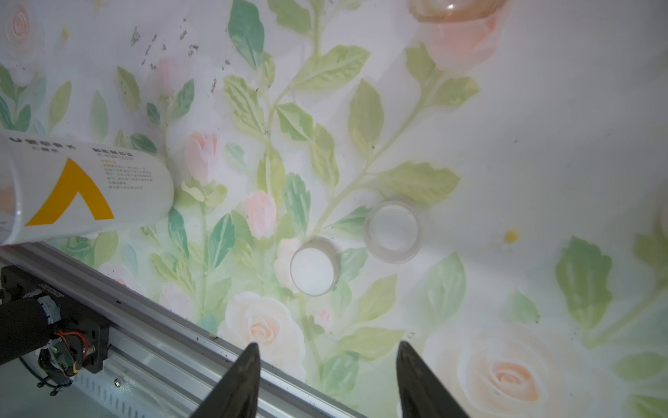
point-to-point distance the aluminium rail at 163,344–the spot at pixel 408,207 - 11.8 inches.
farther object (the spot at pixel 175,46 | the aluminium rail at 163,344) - The aluminium rail at 163,344.
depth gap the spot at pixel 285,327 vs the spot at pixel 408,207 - 1.9 inches.
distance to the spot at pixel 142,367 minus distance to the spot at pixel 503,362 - 4.6 inches.
